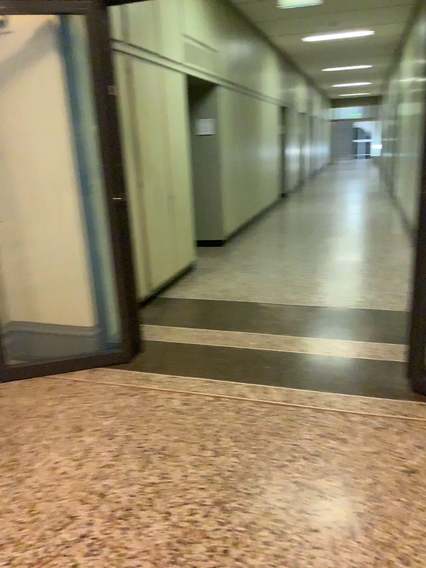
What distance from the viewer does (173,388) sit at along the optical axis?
2934 millimetres

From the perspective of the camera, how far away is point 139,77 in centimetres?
429

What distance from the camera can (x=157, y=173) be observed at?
4738 mm

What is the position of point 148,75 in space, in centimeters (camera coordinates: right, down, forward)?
(-59, -189, 442)

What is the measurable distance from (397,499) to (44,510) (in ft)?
4.82

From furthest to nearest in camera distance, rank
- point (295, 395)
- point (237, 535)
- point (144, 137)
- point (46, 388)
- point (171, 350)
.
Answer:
point (144, 137) → point (171, 350) → point (46, 388) → point (295, 395) → point (237, 535)

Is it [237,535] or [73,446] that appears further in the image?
[73,446]

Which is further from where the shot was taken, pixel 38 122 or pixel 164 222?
pixel 164 222

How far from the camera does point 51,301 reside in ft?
11.2

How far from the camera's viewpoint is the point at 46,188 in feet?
10.4

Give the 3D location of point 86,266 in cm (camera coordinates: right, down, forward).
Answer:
(-88, -8, 330)

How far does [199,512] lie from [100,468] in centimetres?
57

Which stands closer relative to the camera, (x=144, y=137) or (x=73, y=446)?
(x=73, y=446)

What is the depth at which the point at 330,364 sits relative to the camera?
10.2 ft

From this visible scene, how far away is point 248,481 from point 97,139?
2.17 metres

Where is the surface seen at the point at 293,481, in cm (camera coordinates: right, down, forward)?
(36, 90, 208)

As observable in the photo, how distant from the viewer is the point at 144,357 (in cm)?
339

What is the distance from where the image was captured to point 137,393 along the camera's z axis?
2902 mm

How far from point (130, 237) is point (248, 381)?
2.02m

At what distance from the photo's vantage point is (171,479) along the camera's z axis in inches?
83.5

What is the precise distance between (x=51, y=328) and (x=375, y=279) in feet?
10.1

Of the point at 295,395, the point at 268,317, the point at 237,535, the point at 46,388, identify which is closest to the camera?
the point at 237,535

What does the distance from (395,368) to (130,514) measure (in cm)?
190
